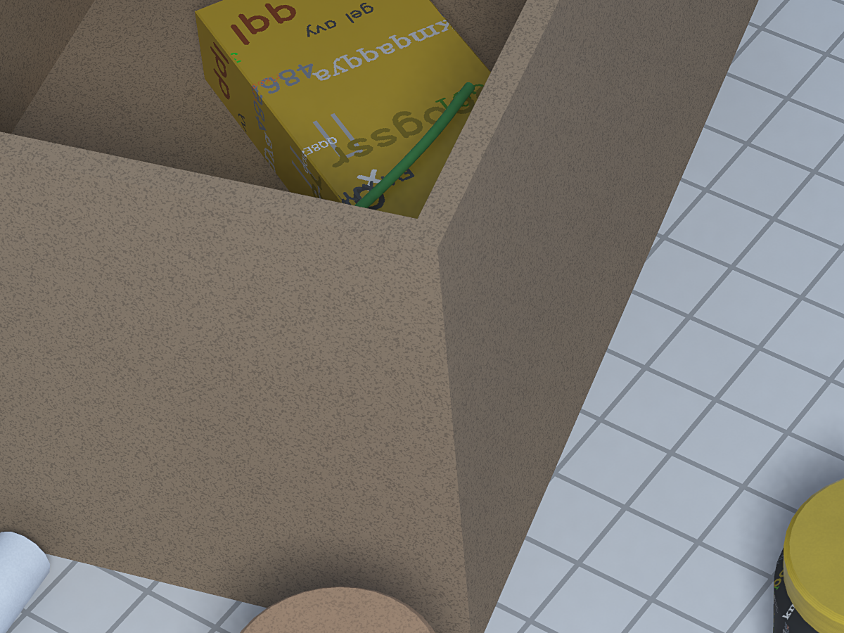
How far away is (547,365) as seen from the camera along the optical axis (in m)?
1.318

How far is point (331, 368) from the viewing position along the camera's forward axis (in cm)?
120.7

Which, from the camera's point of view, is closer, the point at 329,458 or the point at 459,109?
the point at 329,458

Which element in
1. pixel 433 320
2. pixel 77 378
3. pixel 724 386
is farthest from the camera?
pixel 724 386

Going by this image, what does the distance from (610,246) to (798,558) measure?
22.6 centimetres

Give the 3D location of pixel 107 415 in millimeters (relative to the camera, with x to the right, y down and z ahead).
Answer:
(-116, 36, 1272)

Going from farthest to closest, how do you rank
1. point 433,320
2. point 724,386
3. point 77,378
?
point 724,386 > point 77,378 > point 433,320

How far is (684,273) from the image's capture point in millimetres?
1434

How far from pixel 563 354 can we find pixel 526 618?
0.104 meters

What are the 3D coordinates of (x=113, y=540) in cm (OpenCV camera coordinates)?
(-11.9, 8.6, 132.8)

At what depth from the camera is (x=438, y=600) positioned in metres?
1.283

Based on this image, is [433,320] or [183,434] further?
[183,434]

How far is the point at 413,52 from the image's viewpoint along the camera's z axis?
4.833 feet

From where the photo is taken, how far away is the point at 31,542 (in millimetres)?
1324

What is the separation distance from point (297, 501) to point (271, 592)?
61 millimetres

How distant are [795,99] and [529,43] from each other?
1.043 feet

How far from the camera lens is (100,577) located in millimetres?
1341

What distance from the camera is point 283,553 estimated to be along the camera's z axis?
4.252ft

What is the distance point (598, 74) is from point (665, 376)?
15.3cm

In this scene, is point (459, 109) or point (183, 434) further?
point (459, 109)

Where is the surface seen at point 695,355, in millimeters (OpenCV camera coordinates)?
(111, 16, 1401)

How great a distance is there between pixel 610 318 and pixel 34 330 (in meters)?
0.264

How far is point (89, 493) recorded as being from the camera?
1.311 meters
